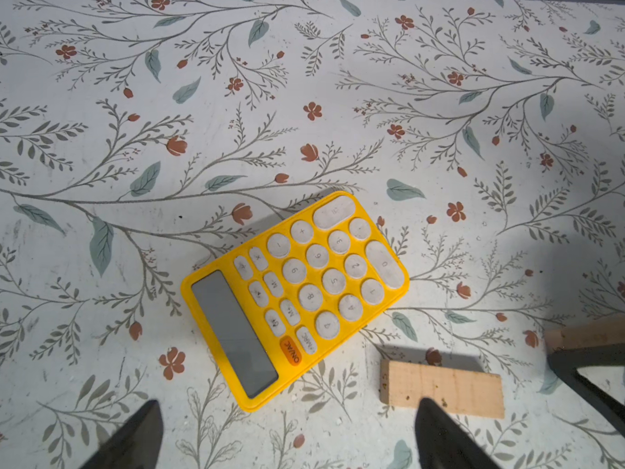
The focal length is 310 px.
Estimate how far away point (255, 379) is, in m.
0.184
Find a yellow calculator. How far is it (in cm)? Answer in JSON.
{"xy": [280, 300], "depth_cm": 20.0}
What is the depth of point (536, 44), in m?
0.323
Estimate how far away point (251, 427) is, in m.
0.190
